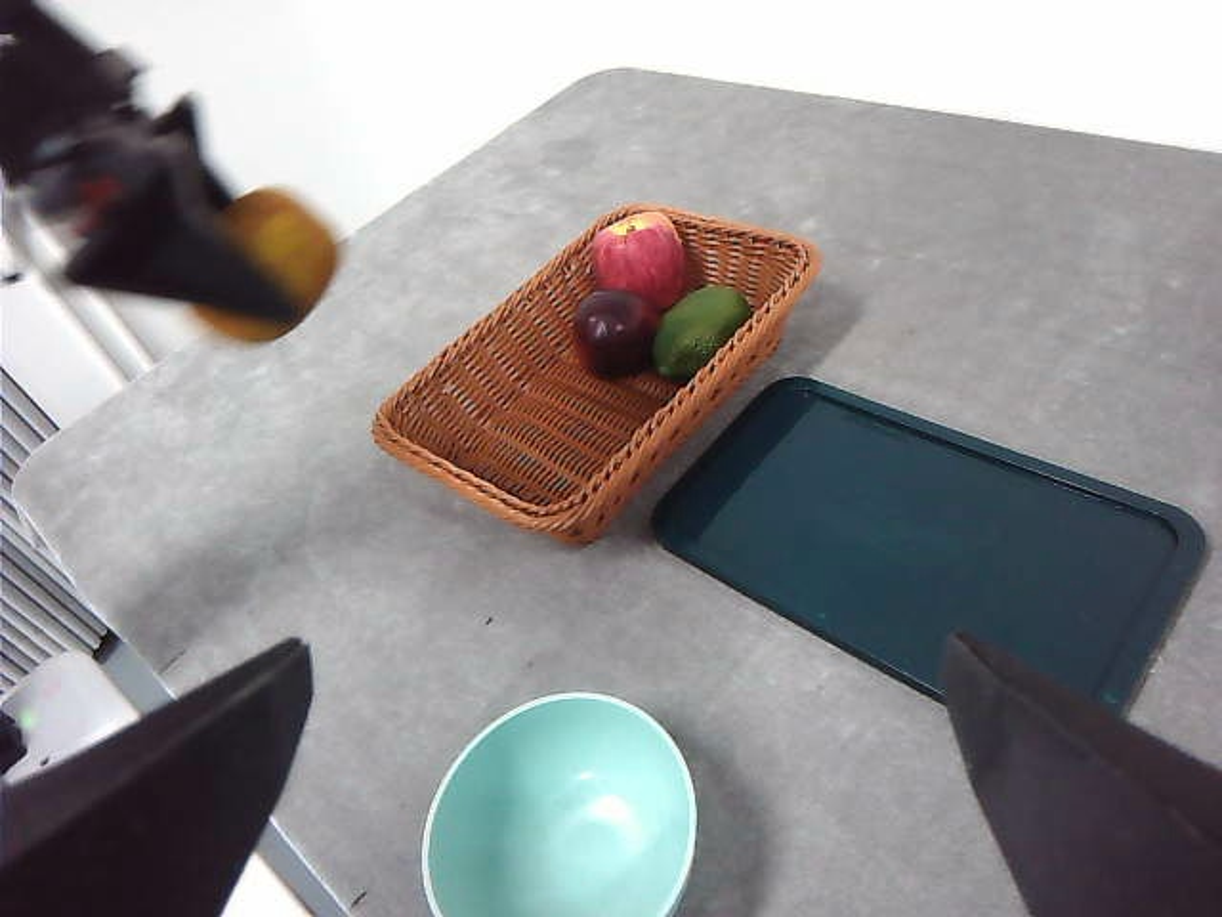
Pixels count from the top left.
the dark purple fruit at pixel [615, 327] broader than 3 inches No.
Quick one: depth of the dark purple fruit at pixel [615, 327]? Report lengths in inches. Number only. 22.8
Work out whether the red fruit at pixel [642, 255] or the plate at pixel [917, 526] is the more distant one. red fruit
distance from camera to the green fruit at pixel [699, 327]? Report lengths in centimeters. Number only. 56.4
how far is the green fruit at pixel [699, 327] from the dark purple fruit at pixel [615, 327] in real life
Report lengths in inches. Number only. 2.3
